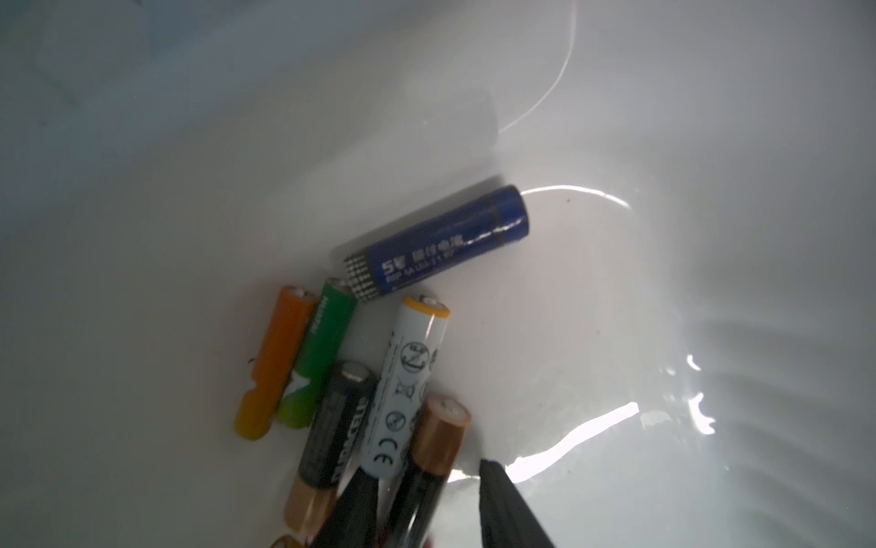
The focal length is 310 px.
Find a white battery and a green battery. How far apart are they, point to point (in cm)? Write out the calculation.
White battery: pixel (407, 380), depth: about 8.3 cm
Green battery: pixel (322, 351), depth: about 8.6 cm
Offset in the image plane: about 2.5 cm
Depth offset = 8.6 - 8.3 = 0.3 cm
Straight-line distance = sqrt(offset in the image plane^2 + depth offset^2) = sqrt(2.5^2 + 0.3^2) = 2.5 cm
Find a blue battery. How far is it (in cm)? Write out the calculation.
Pixel: (441, 241)
Edge pixels: (348, 283), (526, 206)
Apparent span = sqrt((526 - 348)^2 + (283 - 206)^2) = 194 px
Real span: about 5.0 cm
Depth = focal length * real span / apparent span = 310 * 5.0 / 194 = 8.0 cm
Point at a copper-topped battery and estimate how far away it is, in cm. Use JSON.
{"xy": [434, 441], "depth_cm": 8.4}
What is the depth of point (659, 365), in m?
0.088
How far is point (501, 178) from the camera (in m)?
0.081
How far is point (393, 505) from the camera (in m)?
0.089
